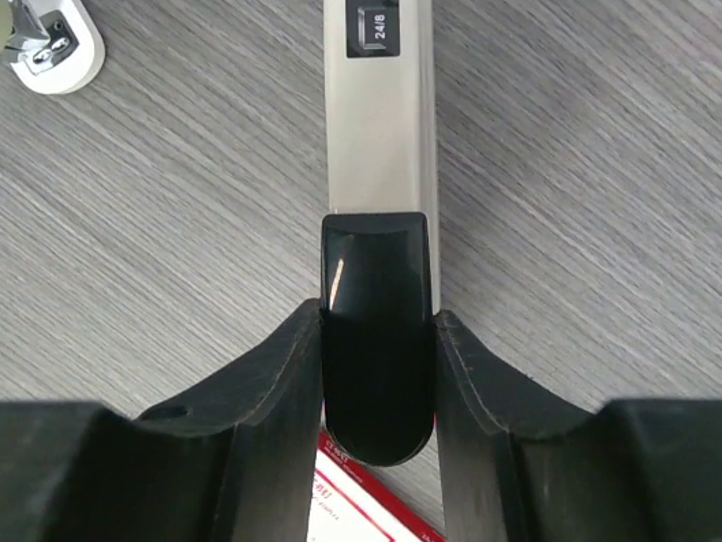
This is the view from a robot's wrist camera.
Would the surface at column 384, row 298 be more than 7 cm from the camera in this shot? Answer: yes
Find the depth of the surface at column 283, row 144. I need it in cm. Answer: about 17.7 cm
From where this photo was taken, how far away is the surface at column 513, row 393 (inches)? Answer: about 3.3 in
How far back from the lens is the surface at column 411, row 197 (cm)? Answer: about 12.8 cm
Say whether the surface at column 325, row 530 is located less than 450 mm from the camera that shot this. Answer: yes
